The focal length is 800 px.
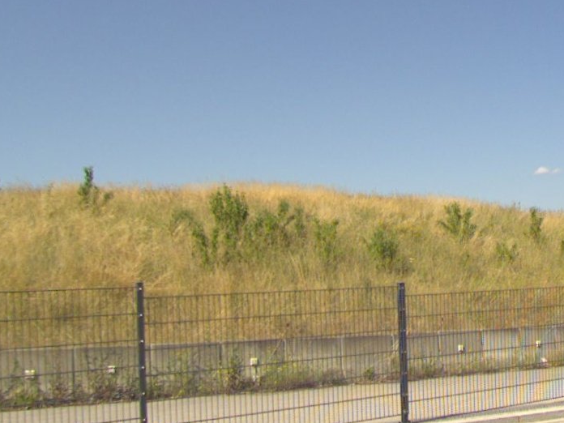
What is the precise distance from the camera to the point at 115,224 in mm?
19360

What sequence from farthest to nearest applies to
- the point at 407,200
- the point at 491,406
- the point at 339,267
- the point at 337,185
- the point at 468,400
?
1. the point at 337,185
2. the point at 407,200
3. the point at 339,267
4. the point at 468,400
5. the point at 491,406

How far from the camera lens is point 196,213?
2243 centimetres

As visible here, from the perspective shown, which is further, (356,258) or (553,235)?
(553,235)

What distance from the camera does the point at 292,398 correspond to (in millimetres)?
10594

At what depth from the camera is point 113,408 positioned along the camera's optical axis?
10217 mm

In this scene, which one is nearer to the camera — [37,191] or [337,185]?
[37,191]

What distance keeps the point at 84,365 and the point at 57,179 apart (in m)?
16.6

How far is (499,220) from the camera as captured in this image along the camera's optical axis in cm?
3061

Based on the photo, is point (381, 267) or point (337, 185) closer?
point (381, 267)

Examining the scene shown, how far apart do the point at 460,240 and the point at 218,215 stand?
758 centimetres

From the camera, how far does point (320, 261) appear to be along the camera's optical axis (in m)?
20.7

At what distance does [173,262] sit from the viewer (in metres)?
17.5

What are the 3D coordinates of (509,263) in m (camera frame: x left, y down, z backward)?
(-6.97, 1.51, -23.93)

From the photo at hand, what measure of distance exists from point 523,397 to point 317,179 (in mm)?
24531

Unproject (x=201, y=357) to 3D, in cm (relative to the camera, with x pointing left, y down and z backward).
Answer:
(111, 201, -1167)

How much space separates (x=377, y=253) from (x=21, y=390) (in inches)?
495

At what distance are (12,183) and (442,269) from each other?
39.5ft

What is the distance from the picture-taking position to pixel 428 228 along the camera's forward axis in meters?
28.2

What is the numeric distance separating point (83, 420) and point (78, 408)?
1.18 meters

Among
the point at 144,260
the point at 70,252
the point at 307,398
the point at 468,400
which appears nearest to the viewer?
the point at 468,400

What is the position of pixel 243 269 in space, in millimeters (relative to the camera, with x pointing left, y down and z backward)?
(822, 1303, -18870)

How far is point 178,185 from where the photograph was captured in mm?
28128
